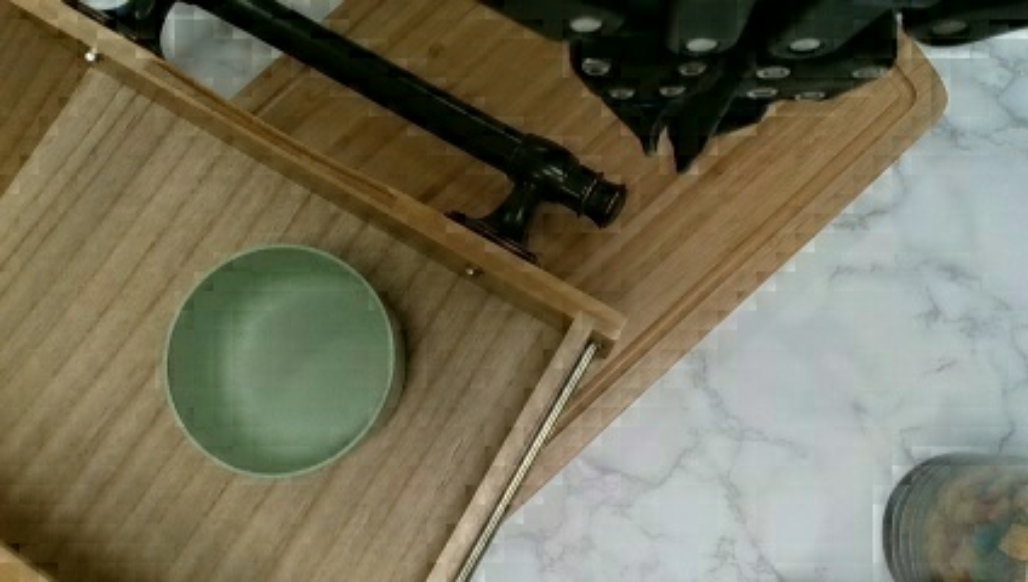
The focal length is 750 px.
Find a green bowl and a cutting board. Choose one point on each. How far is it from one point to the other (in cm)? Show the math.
Green bowl: at (282, 357), depth ≈ 41.5 cm
Cutting board: at (777, 195), depth ≈ 43.0 cm
Gap across the image ≈ 29.4 cm
Depth gap = 43.0 - 41.5 = 1.5 cm
Total distance = √(gap across the image² + depth gap²) = √(29.4² + 1.5²) = 29.4 cm
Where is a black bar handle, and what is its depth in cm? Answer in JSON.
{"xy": [401, 90], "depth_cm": 37.0}
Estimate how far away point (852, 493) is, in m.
0.418
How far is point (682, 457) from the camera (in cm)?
42.6
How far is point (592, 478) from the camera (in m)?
0.427
